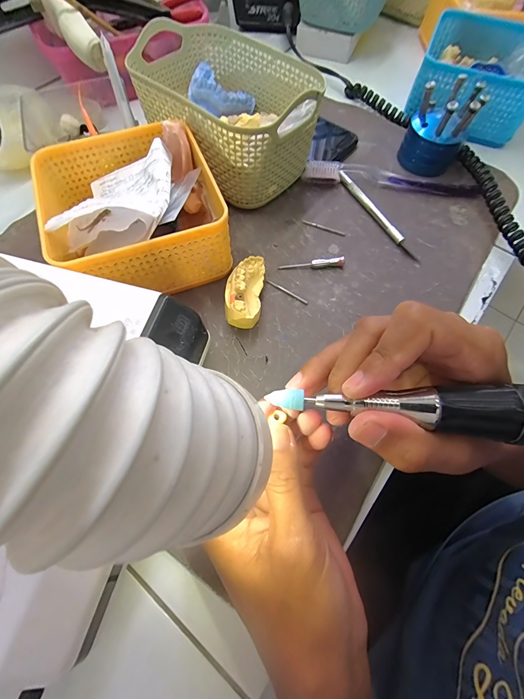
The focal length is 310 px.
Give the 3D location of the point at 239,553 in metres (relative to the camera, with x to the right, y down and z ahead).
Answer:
(-0.011, 0.098, 0.149)

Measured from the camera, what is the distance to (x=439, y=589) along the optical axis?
1.123ft

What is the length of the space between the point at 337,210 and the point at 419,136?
11.1 cm

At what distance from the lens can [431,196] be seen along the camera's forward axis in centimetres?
32.8

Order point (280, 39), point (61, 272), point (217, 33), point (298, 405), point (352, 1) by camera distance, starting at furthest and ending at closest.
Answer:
point (280, 39) > point (352, 1) > point (217, 33) > point (61, 272) > point (298, 405)

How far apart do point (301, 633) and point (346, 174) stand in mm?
372

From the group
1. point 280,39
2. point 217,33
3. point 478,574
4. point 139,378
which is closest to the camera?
point 139,378

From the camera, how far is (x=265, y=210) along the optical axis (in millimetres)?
316

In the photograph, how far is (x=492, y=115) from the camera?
345 millimetres

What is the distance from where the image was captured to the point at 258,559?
146mm

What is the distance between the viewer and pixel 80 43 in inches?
11.55

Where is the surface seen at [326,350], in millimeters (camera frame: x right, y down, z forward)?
(35, 1, 168)

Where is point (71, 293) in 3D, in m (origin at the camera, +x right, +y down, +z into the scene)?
(-0.117, -0.034, 0.191)

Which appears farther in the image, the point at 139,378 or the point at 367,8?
the point at 367,8

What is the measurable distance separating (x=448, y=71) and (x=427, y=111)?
0.050 meters

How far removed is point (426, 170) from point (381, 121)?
0.327ft

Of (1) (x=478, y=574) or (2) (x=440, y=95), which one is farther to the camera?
(2) (x=440, y=95)

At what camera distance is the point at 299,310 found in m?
0.268

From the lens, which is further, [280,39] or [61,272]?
[280,39]

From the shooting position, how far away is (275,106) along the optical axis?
35.8 centimetres

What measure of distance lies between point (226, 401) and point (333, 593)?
10.4cm

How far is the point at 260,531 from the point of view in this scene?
15.4 cm

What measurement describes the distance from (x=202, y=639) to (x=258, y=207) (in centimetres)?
33.6
